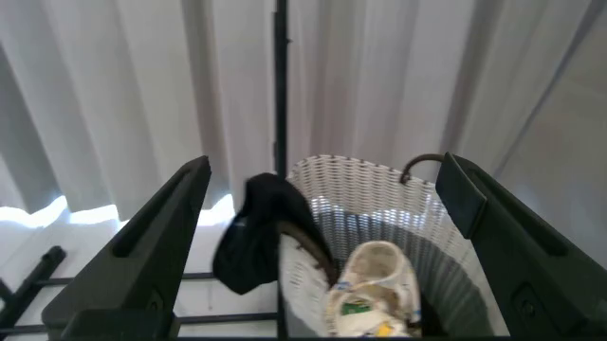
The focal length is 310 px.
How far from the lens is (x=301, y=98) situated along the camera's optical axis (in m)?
0.91

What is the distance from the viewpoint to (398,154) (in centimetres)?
101.3

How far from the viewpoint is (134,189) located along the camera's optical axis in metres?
1.04

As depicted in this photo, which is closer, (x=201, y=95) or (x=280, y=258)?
(x=280, y=258)

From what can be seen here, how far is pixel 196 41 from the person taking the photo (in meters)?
0.84

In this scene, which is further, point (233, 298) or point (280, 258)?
point (233, 298)

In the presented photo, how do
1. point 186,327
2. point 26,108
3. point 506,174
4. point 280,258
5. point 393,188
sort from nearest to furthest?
1. point 280,258
2. point 393,188
3. point 186,327
4. point 26,108
5. point 506,174

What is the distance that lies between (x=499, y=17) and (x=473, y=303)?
775 mm

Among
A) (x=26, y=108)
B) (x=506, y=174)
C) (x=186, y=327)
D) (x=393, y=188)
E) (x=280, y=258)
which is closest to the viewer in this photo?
(x=280, y=258)

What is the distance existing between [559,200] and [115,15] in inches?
56.97

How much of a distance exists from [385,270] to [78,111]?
3.374 ft

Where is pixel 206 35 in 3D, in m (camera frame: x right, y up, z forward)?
(-0.260, 0.368, 0.838)

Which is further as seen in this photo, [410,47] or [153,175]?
[153,175]

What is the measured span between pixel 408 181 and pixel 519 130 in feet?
2.54

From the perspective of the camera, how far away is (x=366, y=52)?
0.86 meters

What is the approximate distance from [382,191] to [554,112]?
0.81 meters

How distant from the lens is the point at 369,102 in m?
0.93

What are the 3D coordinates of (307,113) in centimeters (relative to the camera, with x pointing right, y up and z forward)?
(2.0, 17.2, 93.3)

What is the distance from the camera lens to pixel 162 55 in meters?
0.85

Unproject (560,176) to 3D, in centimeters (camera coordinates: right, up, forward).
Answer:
(85.9, -2.4, 100.5)

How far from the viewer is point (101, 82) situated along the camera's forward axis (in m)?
0.88

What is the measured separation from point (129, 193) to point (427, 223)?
942mm

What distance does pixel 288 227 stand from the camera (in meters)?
0.44
